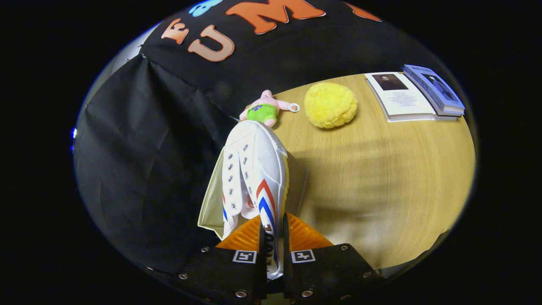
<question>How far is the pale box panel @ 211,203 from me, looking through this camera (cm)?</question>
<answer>35.3 centimeters.</answer>
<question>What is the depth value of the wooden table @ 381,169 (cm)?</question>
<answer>26.6 centimeters.</answer>
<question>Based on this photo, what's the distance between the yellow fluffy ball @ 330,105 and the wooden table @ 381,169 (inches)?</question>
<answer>9.0 inches.</answer>
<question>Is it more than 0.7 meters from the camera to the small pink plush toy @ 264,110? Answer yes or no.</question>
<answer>No.</answer>
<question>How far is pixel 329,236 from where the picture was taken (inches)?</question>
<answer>10.5 inches.</answer>
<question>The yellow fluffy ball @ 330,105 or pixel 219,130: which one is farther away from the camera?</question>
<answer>Pixel 219,130.</answer>
